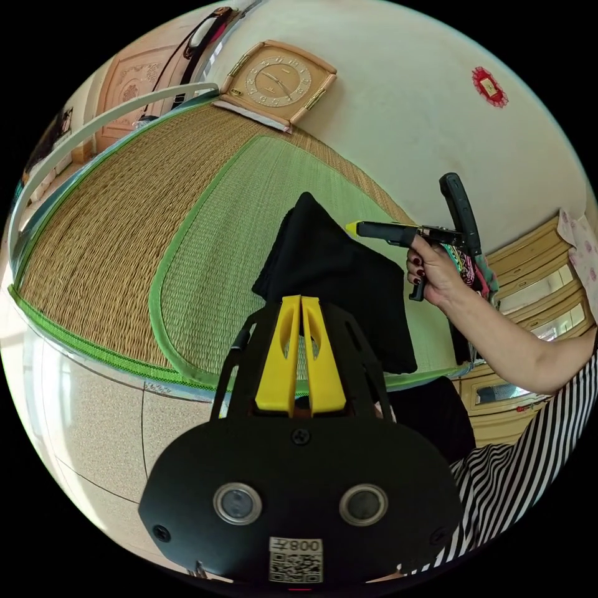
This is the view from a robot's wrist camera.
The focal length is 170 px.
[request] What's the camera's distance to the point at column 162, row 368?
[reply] It's 17.7 centimeters away.
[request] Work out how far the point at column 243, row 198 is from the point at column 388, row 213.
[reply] My estimate is 89.6 centimeters.
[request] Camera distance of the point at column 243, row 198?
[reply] The camera is 34.3 centimeters from the point at column 243, row 198.
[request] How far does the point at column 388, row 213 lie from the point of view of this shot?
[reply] 88.5 centimeters.
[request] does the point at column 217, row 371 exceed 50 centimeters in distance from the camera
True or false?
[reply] false
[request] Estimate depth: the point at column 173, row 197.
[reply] Around 24.7 centimeters.
